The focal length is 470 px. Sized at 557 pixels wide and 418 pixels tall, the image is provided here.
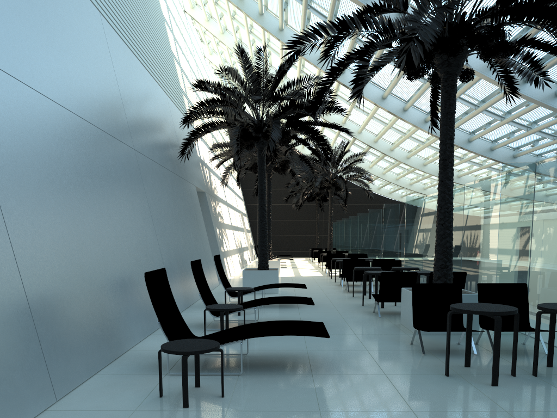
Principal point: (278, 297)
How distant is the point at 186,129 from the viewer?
15971mm

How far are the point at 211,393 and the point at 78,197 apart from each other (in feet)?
10.4

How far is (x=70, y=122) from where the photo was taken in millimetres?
6234

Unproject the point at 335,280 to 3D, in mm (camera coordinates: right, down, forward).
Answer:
(2088, -608, 17254)

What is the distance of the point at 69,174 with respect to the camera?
584 centimetres

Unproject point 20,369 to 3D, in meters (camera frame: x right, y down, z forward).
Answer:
(-2.17, 0.61, 4.00)

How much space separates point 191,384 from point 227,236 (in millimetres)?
16297

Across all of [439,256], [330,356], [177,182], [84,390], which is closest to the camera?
[84,390]

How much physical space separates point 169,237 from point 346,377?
20.8ft

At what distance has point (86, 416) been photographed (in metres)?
4.10

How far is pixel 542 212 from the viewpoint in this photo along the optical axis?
700 cm

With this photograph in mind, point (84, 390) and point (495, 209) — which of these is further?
point (495, 209)

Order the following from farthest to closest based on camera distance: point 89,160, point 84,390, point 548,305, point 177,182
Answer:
point 177,182
point 89,160
point 548,305
point 84,390

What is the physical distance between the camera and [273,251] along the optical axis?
38.2 meters

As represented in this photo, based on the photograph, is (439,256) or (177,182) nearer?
(439,256)

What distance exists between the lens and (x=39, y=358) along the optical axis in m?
4.32

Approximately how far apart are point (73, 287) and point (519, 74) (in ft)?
28.1

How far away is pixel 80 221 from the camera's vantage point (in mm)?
5851

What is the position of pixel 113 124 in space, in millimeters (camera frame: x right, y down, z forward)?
(-2806, -2928, 8060)

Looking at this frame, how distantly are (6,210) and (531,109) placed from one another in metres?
14.8

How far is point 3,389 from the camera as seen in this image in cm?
373

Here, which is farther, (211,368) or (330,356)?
(330,356)

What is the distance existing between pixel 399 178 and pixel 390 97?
479 inches
